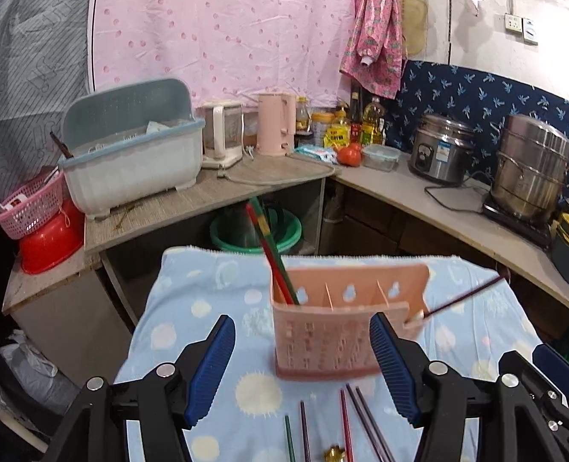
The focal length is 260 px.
The estimated distance from the spot at pixel (x=371, y=299) to the blue dotted cloth at (x=198, y=313) is 27 cm.
Measured point to point, the blue dish rack at (x=130, y=158) and the L-shaped counter at (x=450, y=214) are 89 cm apart.
Of the L-shaped counter at (x=450, y=214) and the pink kettle at (x=274, y=125), the camera is closer to the L-shaped counter.
Between the red chopstick at (x=349, y=448) and the blue dish rack at (x=130, y=158), the one that lies farther from the camera is the blue dish rack.
Comparing the pink slotted utensil holder at (x=334, y=334) and the blue dotted cloth at (x=198, y=313), the more distant object is the blue dotted cloth.
A string stretched from the pink slotted utensil holder at (x=334, y=334) to the red chopstick at (x=349, y=448) would measure 15 cm.
The camera is separated from the rice cooker at (x=441, y=150) by 82 cm.
The distance separating the spot at pixel (x=151, y=48) and the spot at pixel (x=415, y=335) is roughly 100 cm.
